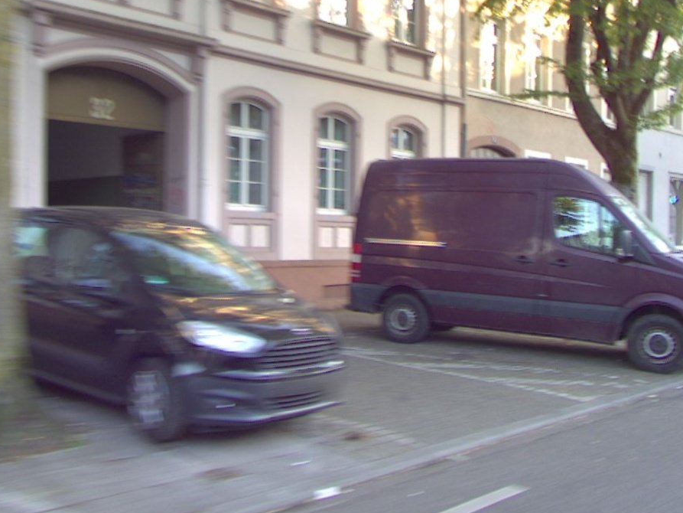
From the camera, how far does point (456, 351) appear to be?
1020 cm

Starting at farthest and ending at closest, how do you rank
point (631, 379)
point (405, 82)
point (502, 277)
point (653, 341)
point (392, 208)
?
point (405, 82) → point (392, 208) → point (502, 277) → point (653, 341) → point (631, 379)

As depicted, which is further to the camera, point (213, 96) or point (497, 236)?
point (213, 96)

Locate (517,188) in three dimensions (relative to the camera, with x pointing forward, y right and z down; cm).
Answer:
(1054, 231, -87)

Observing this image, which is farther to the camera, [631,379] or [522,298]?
[522,298]

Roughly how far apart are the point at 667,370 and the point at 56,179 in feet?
38.6

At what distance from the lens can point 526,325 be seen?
412 inches

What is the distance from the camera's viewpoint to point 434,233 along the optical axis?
10.9 metres

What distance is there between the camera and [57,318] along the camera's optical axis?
621 cm

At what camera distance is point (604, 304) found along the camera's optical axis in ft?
32.9

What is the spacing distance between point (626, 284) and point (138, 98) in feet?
25.0

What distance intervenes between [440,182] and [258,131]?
12.9 ft

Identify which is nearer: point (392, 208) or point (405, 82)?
point (392, 208)

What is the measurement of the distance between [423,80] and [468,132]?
1.89 m

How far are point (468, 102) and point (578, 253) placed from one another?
8.35m

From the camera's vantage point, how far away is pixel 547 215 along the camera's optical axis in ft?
33.9

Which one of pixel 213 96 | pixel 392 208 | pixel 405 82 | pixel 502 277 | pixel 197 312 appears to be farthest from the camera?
pixel 405 82

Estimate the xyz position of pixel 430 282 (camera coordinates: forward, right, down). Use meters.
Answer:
(10.98, 1.21, 0.35)

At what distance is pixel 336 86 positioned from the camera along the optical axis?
14.7m

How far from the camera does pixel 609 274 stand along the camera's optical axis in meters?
10.0

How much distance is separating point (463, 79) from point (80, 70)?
9.46 metres

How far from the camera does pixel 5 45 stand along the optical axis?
532cm

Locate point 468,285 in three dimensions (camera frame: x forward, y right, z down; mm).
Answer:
(10750, 1704, 387)
